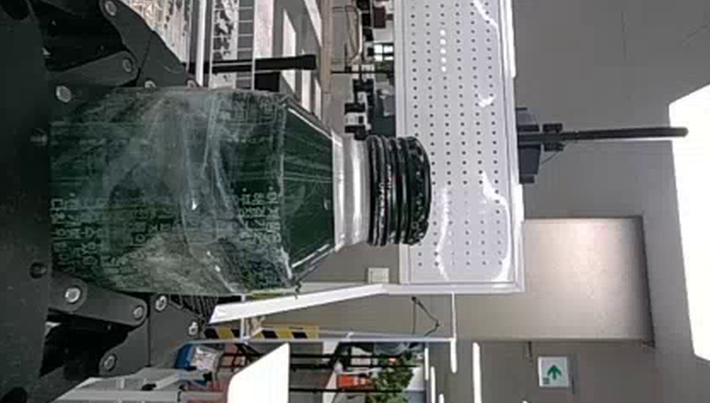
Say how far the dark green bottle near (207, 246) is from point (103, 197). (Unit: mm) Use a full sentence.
The dark green bottle near (207, 246) and point (103, 197) are 27 mm apart.
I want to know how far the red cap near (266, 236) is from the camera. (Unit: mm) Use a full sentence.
This photo doesn't show any red cap.
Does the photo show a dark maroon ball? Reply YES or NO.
NO
